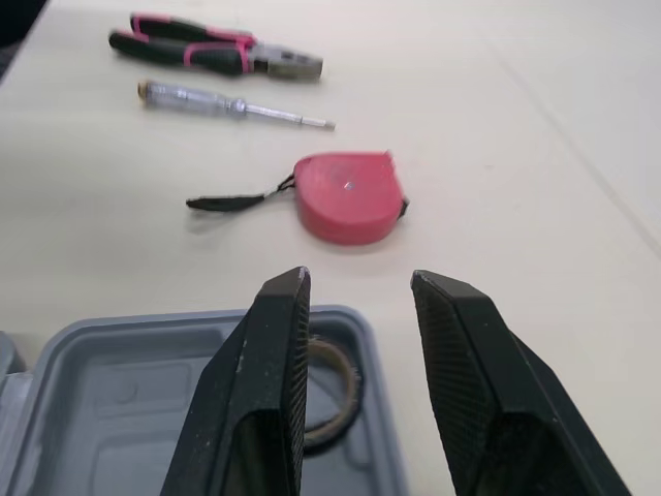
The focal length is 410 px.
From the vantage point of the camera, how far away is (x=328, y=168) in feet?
0.721

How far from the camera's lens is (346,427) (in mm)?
149

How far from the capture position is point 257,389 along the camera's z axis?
0.198 ft

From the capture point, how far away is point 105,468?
0.453ft

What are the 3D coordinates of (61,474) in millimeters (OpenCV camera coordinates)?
(-91, 75, 135)

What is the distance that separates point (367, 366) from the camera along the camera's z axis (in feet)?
0.521

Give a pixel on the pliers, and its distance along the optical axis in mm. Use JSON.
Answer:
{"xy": [212, 54], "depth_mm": 302}

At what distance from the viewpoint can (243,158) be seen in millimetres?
251

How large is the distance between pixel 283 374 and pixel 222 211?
167mm

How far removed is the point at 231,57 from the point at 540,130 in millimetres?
245

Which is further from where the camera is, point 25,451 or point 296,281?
point 25,451

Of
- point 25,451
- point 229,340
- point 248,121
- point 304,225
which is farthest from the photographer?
point 248,121

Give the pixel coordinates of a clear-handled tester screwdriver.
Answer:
(232, 103)

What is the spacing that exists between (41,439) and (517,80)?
416mm

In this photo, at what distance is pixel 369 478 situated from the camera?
0.142 metres

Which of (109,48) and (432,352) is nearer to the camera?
(432,352)

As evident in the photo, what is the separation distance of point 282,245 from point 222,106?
125 mm

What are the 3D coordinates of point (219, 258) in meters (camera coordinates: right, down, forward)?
(-0.056, 0.004, 0.202)

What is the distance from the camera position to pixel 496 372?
6.2cm
